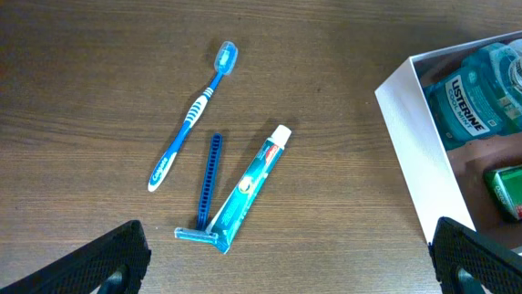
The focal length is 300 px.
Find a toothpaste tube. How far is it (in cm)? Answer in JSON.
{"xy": [225, 224], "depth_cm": 30.4}
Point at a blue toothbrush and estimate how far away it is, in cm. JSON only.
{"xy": [228, 53], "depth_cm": 33.8}
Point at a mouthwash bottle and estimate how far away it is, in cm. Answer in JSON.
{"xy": [511, 85], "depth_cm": 22.5}
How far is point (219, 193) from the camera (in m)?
0.324
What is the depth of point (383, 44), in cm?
38.3
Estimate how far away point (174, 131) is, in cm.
33.6
